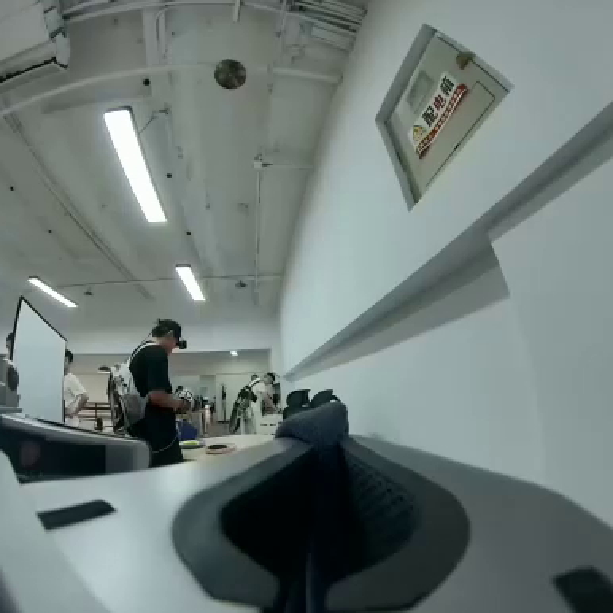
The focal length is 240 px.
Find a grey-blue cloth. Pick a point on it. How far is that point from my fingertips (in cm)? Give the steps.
Where the fingertips would meet: at (314, 429), depth ≈ 10.7 cm
Grey-blue cloth: at (321, 426), depth ≈ 10.1 cm
Ahead = object depth − fingertip depth = 10.1 − 10.7 = -0.6 cm
Right of the fingertips ≈ 0.4 cm
Down from the fingertips ≈ -0.4 cm
Straight-line distance = √(ahead² + right² + down²) = √((-0.6)² + 0.4² + (-0.4)²) = 0.8 cm
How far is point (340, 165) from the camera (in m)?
1.340
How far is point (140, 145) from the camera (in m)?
1.288
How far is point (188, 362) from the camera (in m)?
4.524
